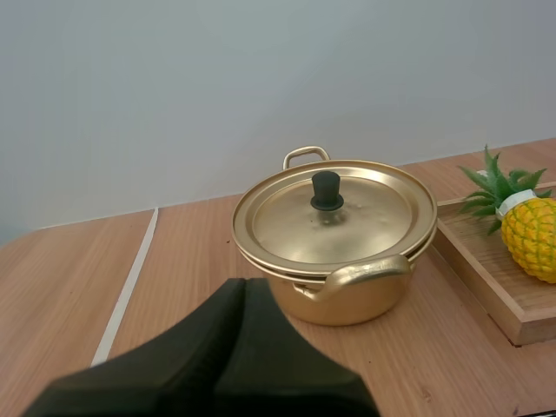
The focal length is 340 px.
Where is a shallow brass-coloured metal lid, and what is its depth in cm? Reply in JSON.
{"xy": [387, 215], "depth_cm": 26.9}
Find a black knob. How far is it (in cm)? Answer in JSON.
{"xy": [327, 200], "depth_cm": 27.8}
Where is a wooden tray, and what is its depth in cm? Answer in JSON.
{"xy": [519, 301], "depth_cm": 25.7}
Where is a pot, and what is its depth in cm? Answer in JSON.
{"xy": [336, 232], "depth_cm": 25.6}
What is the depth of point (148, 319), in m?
0.310
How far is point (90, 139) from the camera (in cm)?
44.0
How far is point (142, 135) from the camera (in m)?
0.444
